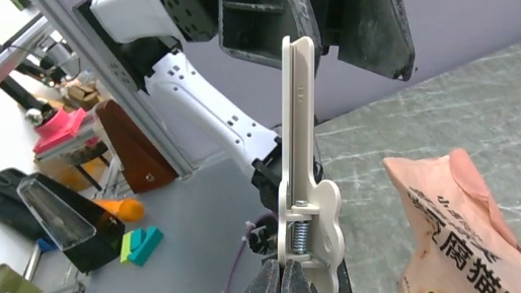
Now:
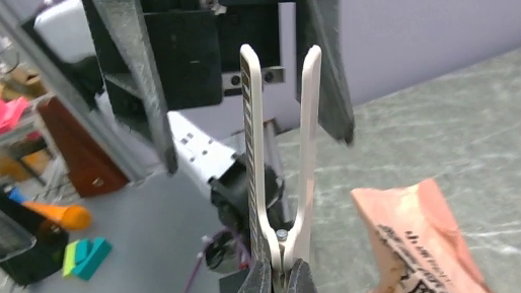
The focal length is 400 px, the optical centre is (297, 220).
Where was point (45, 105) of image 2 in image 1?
[102, 108]
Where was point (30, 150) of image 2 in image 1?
[89, 157]
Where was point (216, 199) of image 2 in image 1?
[258, 180]
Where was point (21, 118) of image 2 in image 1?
[81, 126]
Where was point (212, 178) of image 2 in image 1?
[256, 160]
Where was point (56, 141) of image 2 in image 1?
[112, 141]
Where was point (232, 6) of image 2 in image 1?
moved
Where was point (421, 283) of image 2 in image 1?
[451, 235]
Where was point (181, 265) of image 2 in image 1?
[227, 248]
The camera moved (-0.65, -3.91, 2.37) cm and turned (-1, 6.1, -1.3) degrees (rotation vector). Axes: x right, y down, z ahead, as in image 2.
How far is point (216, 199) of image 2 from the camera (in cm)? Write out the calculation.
Same point in image 1: (258, 180)
Lens distortion: small
Corrected for the turn = (258, 180) rotated by (1, -6.1, 1.3) degrees = (215, 171)
Disparity in y = 171 - 199 = -28 px
Pixels from centre = 171 - 220 = -49 px
Depth = (focal length * move down - pixels from centre * move ahead) / disparity = (400 * (-3.91) - (-49) * 2.37) / (-28) = (-1564 - (-116.13)) / (-28) = -1447.87 / (-28) = 51.7 cm
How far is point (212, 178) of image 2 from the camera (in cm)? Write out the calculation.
Same point in image 1: (256, 160)
Lens distortion: small
Corrected for the turn = (256, 160) rotated by (1, -6.1, 1.3) degrees = (214, 150)
Disparity in y = 150 - 178 = -28 px
Pixels from centre = 150 - 220 = -70 px
Depth = (focal length * move down - pixels from centre * move ahead) / disparity = (400 * (-3.91) - (-70) * 2.37) / (-28) = (-1564 - (-165.9)) / (-28) = -1398.1 / (-28) = 49.9 cm
